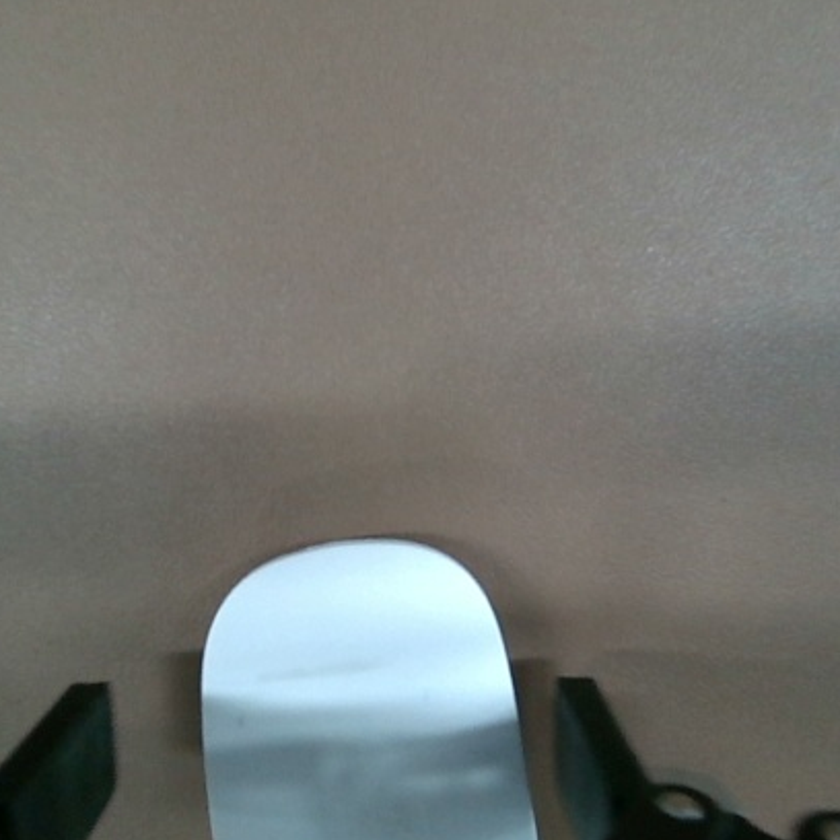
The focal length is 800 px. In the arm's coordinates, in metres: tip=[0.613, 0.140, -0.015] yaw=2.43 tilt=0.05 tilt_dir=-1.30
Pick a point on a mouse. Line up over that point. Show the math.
Mouse: pixel (365, 721)
Going straight down, the gripper lands at: (337, 699)
Offset right in the image ≈ 0.006 m
Offset up in the image ≈ 0.000 m
Image right, in the arm's axes = (cos(yaw), sin(yaw)) = (cos(2.43), sin(2.43)) = (-0.757, 0.653)
Image up, in the arm's axes = (-sin(yaw), cos(yaw)) = (-0.653, -0.757)
Move = offset right × image right + offset up × image up = 0.006 × (-0.757, 0.653) + 0.000 × (-0.653, -0.757) = (-0.005, 0.004) m
Goal = tip + move = (0.613, 0.140) + (-0.005, 0.004) = (0.608, 0.144) m
Length of the move = √((-0.005)² + 0.004²) = 0.006 m
Lined up to begin with (within 0.02 m)? 0.006 < 0.02, so yes
